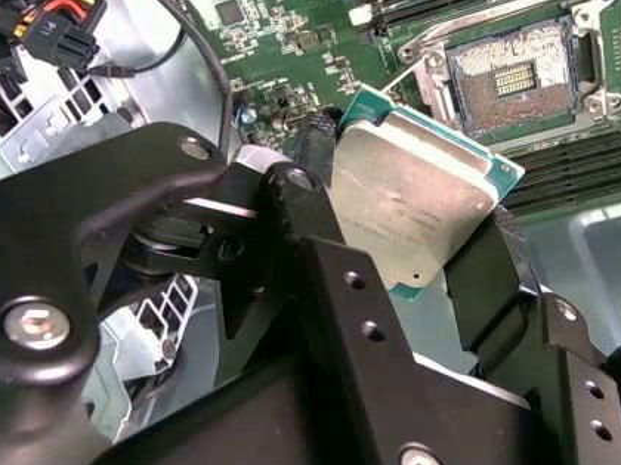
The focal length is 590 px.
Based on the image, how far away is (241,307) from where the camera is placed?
0.386ft

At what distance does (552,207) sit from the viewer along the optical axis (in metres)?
0.323

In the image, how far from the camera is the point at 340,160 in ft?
0.490

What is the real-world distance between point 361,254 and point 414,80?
0.210m

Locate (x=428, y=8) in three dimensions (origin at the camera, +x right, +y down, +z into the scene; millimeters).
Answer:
(54, -103, 263)

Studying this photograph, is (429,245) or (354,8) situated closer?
(429,245)

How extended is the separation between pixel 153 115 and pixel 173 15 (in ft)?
0.222

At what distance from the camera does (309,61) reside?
288 mm

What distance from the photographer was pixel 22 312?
6.7 centimetres

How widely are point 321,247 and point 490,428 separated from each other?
1.49 inches

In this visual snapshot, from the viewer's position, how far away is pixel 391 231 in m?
0.159

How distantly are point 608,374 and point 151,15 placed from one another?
0.866 ft

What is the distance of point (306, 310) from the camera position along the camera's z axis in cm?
8.7

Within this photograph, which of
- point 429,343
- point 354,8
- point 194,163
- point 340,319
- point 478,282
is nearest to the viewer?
point 340,319

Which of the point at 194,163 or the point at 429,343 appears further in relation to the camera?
the point at 429,343

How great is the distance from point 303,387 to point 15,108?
0.745ft

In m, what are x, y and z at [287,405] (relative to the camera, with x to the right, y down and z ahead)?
(-0.003, 0.021, 0.074)

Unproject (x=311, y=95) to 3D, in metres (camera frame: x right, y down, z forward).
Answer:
(0.001, -0.070, 0.299)

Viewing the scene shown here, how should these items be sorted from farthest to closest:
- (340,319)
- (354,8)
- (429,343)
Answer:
(429,343)
(354,8)
(340,319)

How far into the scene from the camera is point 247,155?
13.1 centimetres

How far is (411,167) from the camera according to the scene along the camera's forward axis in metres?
0.148

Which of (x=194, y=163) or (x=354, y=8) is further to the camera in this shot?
(x=354, y=8)

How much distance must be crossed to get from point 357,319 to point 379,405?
15 millimetres
